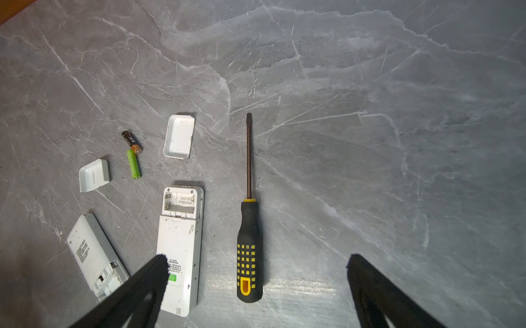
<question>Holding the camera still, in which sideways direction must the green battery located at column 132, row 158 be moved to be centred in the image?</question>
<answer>Right.</answer>
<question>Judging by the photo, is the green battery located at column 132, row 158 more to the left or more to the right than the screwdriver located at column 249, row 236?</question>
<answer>Left.</answer>
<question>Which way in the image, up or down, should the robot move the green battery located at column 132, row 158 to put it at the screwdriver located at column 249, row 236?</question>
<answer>Down.</answer>
